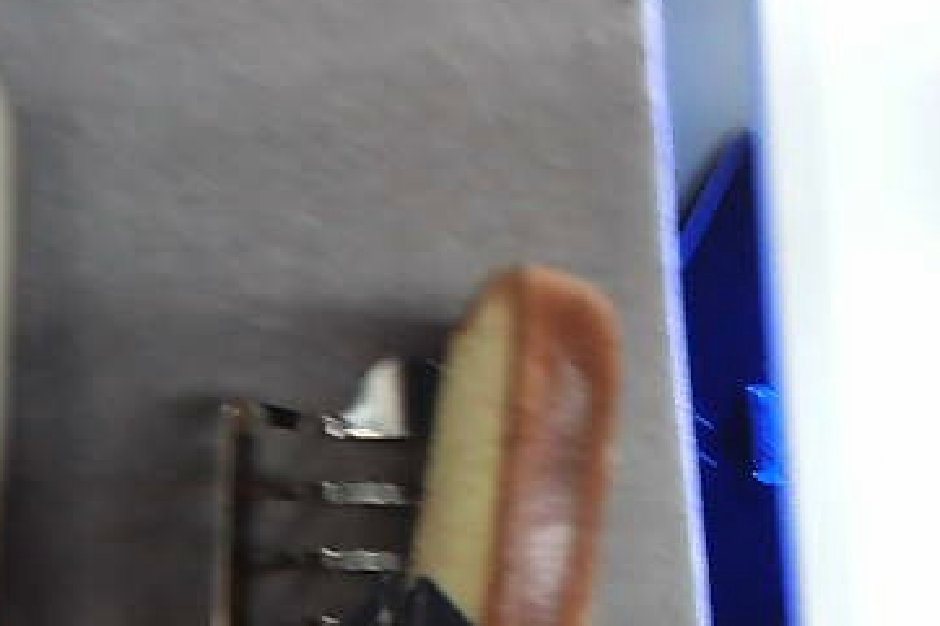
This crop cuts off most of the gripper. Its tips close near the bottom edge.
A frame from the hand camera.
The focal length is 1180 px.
Q1. how far the slice from gripper fingers
[mm] Number only.
A1. 67

